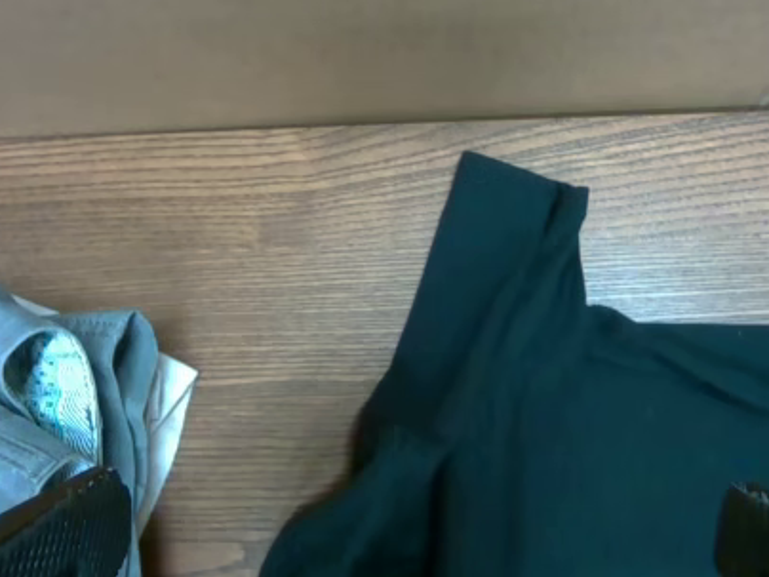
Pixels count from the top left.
Relative to the TCP, is the dark garment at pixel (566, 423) off to the right?

yes

What distance along the pointing axis separates the jaws from the dark garment? In centimeters, please.

about 20.6 centimetres

